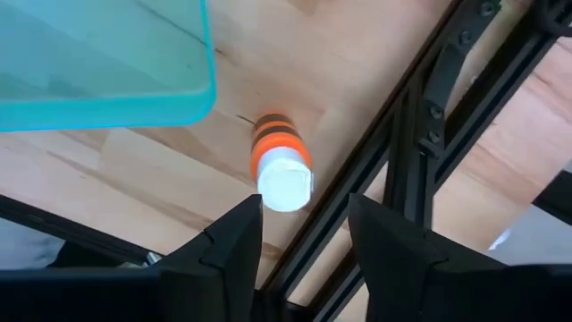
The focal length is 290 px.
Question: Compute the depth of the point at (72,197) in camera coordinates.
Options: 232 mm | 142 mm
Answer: 232 mm

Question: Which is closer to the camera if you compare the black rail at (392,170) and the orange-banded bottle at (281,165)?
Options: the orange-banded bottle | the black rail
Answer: the orange-banded bottle

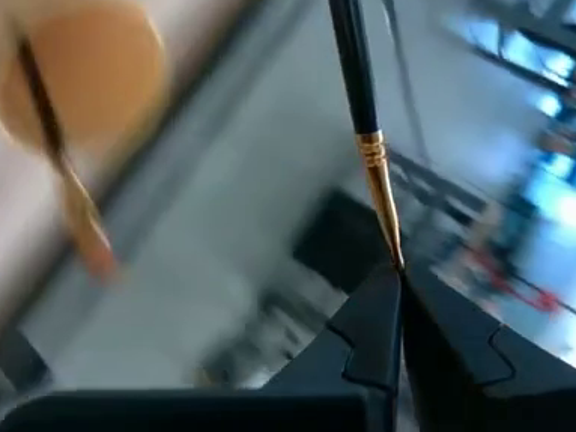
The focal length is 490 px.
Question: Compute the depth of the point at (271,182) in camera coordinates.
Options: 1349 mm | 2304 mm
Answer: 2304 mm

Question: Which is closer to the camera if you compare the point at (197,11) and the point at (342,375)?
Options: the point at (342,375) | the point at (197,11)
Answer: the point at (342,375)

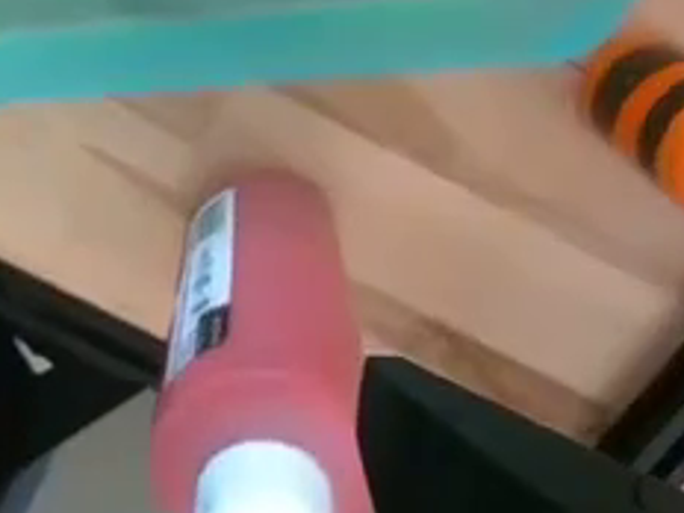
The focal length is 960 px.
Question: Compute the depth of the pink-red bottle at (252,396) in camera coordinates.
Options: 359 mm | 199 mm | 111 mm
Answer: 199 mm

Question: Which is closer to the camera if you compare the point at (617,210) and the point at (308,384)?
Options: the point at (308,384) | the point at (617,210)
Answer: the point at (308,384)

